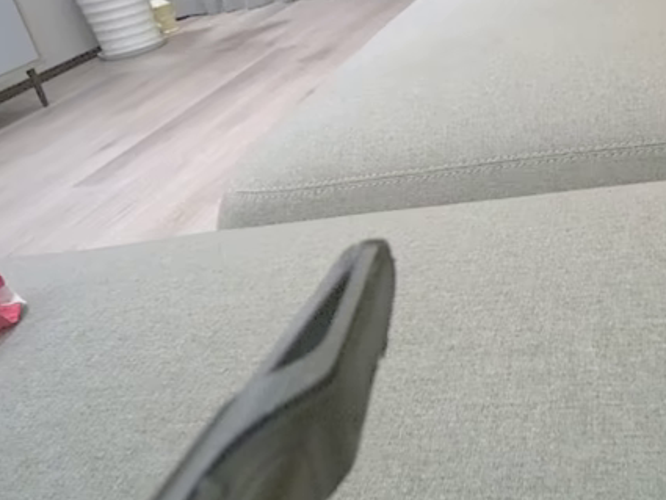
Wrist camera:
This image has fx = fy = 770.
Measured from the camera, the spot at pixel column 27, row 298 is 0.54 m away.
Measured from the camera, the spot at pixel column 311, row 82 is 2.46 m away.
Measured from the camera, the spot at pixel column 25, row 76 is 3.28 m away.
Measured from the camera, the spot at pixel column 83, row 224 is 1.82 m away.
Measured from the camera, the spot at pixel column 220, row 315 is 0.43 m away.
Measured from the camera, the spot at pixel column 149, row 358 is 0.41 m away.
